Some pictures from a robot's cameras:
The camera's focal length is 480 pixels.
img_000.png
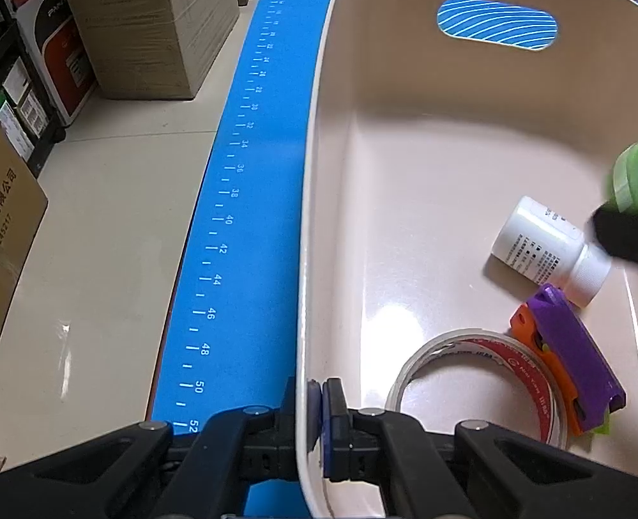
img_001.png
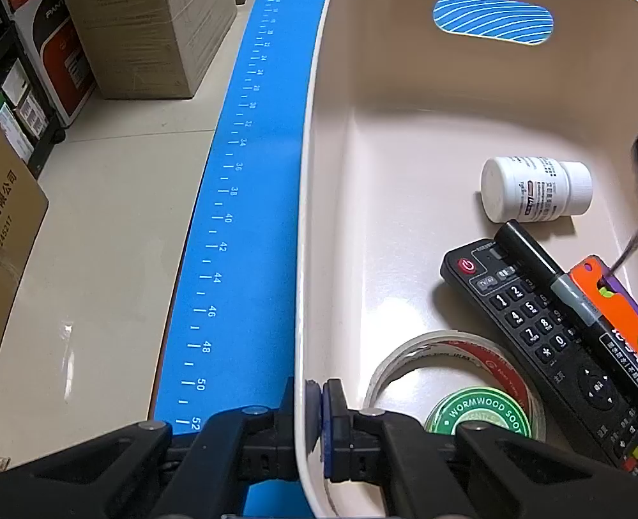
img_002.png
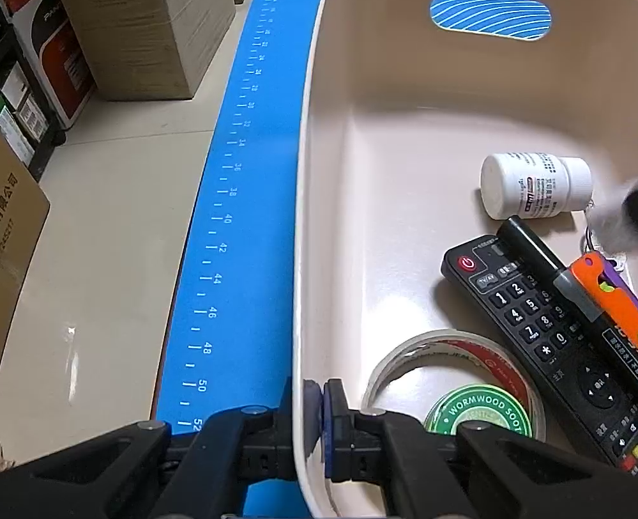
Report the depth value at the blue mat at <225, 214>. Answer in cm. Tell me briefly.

Approximately 27.7 cm.

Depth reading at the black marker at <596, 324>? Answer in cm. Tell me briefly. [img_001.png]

Roughly 20.1 cm.

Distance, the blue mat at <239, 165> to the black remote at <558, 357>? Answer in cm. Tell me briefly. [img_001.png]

Looks like 21.6 cm.

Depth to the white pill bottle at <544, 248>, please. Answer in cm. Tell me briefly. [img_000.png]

Depth: 22.6 cm.

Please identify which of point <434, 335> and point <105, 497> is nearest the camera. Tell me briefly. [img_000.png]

point <105, 497>

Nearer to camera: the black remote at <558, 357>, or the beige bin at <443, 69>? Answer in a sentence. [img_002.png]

The black remote is closer.

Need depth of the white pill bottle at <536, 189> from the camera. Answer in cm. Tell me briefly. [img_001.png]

Estimated at 23.9 cm.

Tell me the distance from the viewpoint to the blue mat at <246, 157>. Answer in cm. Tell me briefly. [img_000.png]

Somewhere near 30.1 cm.

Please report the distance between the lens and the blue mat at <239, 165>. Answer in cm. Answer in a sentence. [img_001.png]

Its depth is about 29.7 cm.

